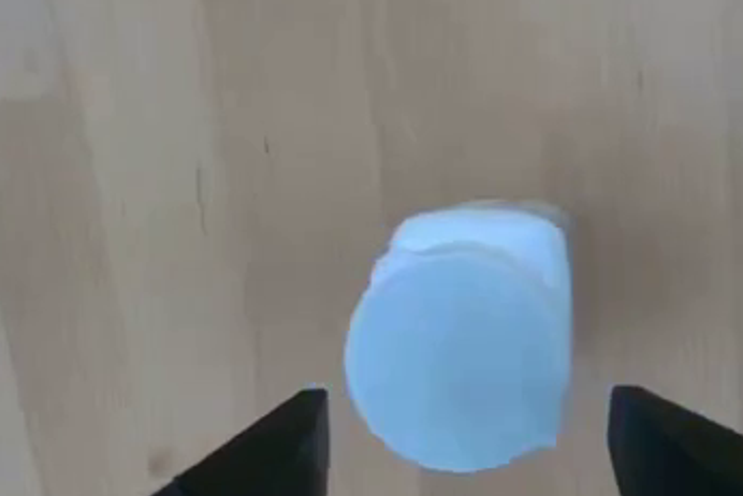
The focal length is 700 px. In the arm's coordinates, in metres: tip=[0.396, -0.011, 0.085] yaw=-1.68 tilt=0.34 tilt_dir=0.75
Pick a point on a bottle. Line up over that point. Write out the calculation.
Bottle: pixel (458, 333)
Where the gripper would land: (489, 405)
Gap right in the image ≈ -0.006 m
Gap up in the image ≈ 0.011 m
Image right, in the arm's axes = (cos(yaw), sin(yaw)) = (cos(-1.68), sin(-1.68)) = (-0.109, -0.994)
Image up, in the arm's axes = (-sin(yaw), cos(yaw)) = (0.994, -0.109)
Move = gap right × image right + gap up × image up = -0.006 × (-0.109, -0.994) + 0.011 × (0.994, -0.109) = (0.012, 0.005) m
Goal = tip + move = (0.396, -0.011) + (0.012, 0.005) = (0.408, -0.006) m
Length of the move = √(0.012² + 0.005²) = 0.013 m
Lined up to begin with (within 0.02 m)? 0.013 < 0.02, so yes
